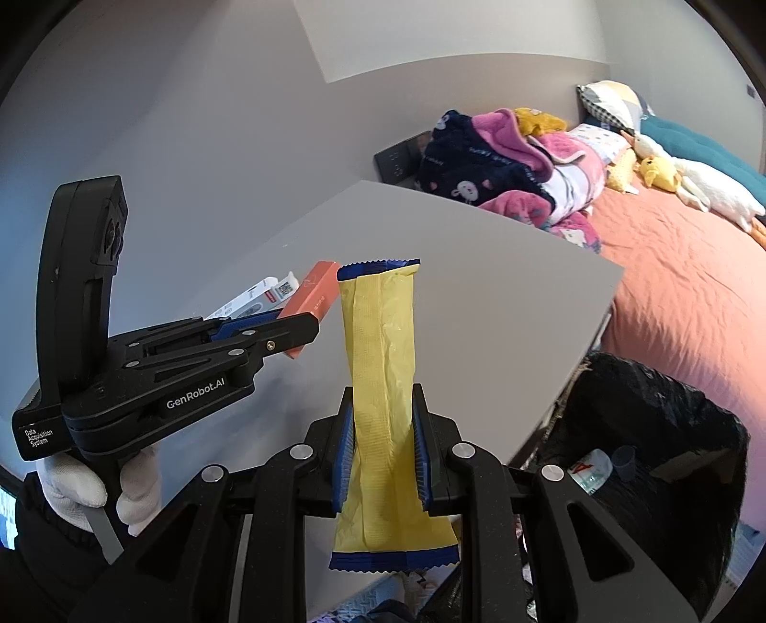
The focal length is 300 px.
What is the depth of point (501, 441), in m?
0.19
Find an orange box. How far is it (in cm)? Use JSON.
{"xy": [311, 292], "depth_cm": 17.8}
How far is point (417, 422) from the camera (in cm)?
9.5
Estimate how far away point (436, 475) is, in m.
0.07
